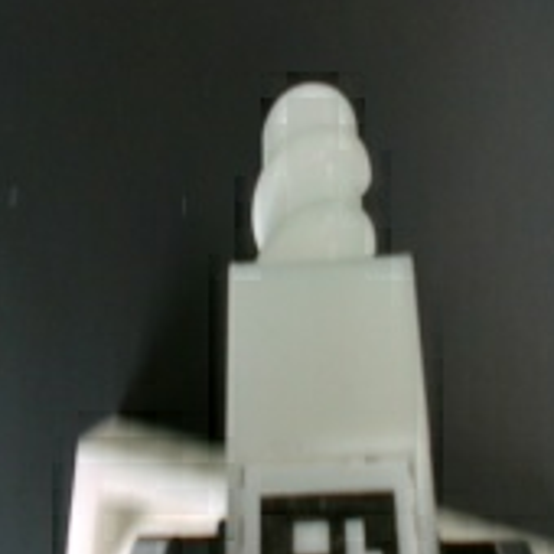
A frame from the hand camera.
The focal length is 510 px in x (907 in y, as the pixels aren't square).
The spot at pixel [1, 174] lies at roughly 16.6 centimeters from the camera.
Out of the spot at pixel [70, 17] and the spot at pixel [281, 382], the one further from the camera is the spot at pixel [70, 17].
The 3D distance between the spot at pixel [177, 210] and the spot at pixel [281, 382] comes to 9.9 centimeters.
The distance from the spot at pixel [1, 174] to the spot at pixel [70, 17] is 3.5 centimeters.
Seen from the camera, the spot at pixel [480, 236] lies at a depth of 16.8 centimeters.
